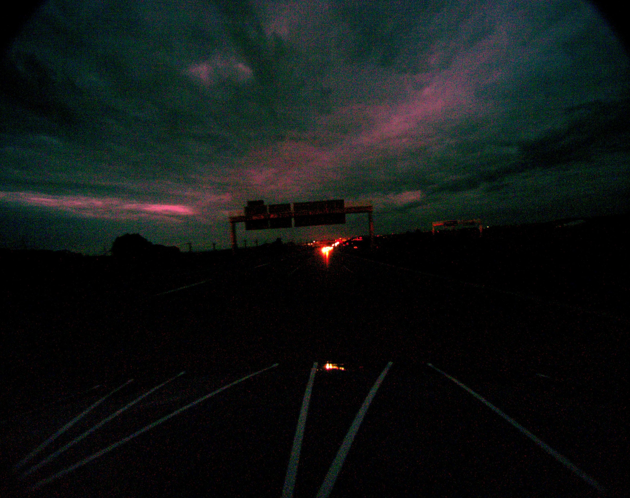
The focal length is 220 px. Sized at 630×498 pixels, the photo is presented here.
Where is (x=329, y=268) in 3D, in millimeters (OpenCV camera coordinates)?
(1057, 1376, 18135)

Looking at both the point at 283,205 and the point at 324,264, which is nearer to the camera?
the point at 324,264

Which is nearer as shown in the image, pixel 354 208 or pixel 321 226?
pixel 354 208

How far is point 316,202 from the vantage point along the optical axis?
35735 mm

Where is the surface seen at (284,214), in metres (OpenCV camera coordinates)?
(-5.40, -6.33, 38.19)

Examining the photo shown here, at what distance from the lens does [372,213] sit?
122 ft

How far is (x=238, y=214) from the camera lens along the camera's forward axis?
39.9 m

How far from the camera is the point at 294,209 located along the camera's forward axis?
128ft

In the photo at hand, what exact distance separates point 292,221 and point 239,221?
9096 mm

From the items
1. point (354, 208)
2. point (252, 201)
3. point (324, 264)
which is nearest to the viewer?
point (324, 264)

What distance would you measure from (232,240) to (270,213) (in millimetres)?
8197

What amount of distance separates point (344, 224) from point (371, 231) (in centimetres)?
491

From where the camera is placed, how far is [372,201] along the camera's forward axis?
37.0 m

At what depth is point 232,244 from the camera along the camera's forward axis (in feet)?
128

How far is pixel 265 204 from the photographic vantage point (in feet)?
130

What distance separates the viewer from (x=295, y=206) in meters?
39.2

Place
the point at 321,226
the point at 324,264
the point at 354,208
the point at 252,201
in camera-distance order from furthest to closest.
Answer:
the point at 321,226
the point at 252,201
the point at 354,208
the point at 324,264

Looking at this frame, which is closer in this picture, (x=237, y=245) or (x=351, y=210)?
(x=351, y=210)

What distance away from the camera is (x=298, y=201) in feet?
129

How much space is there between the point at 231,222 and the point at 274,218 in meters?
7.60

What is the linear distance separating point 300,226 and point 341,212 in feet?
25.0

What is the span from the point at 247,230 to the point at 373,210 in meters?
22.5

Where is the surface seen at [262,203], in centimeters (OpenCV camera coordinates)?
(-960, -857, 3966)
